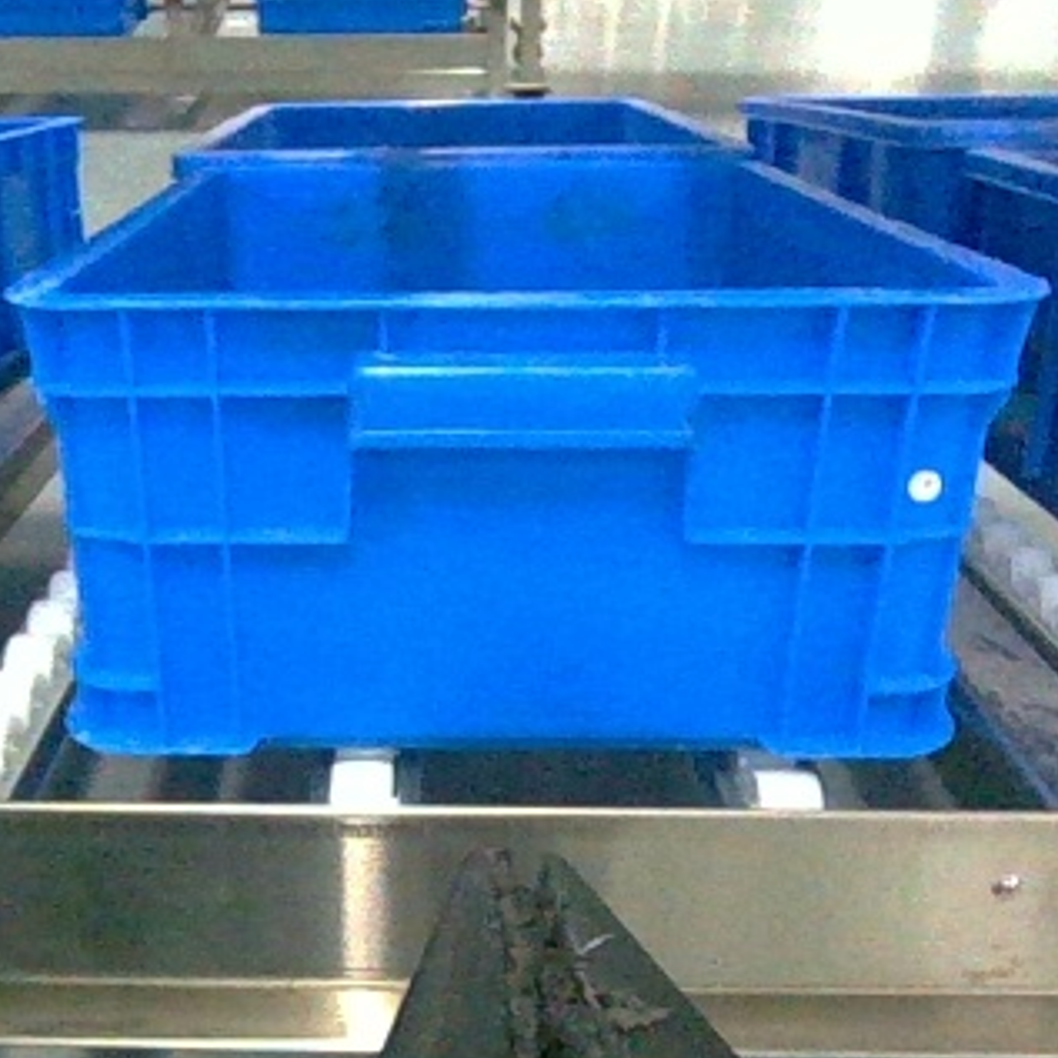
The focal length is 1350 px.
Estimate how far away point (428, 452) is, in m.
0.43
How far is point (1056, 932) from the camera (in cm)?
43.1
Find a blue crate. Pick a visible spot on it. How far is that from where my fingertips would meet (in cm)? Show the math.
Where the fingertips would meet: at (483, 952), depth ≈ 10.1 cm
Blue crate: at (585, 445), depth ≈ 40.9 cm
Ahead = object depth − fingertip depth = 40.9 − 10.1 = 30.8 cm
Right of the fingertips ≈ 5.9 cm
Down from the fingertips ≈ -8.5 cm
Total distance = √(ahead² + right² + down²) = √(30.8² + 5.9² + (-8.5)²) = 32.5 cm
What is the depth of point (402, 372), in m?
0.40
